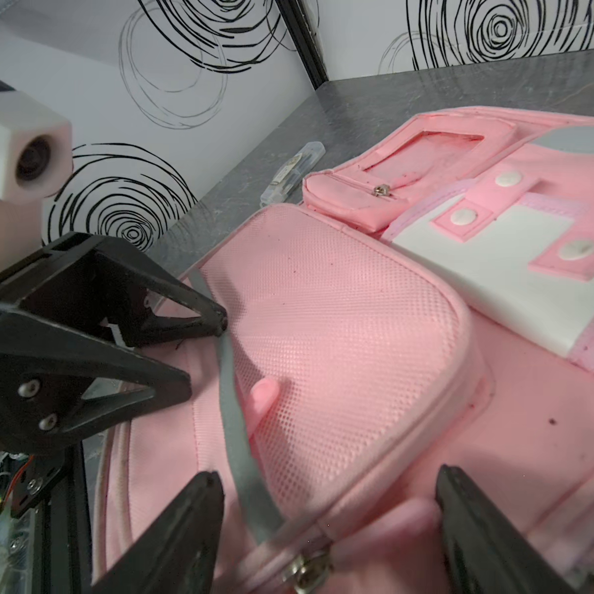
Q: From fingertips to the metal zipper slider at column 309, row 570, what's the distance? Reply in plain English.
A: It's 2.1 cm.
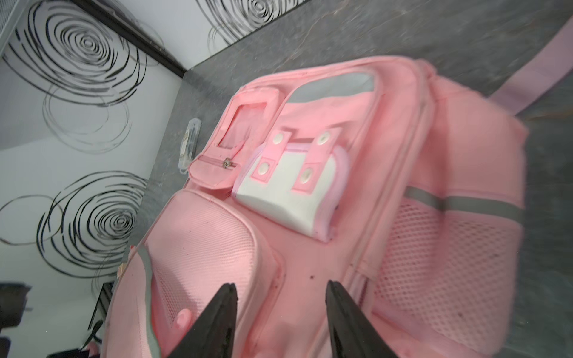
Q: From fingertips to the bag at column 357, row 172, what's the distance? Reply in plain English.
A: It's 9.9 cm.
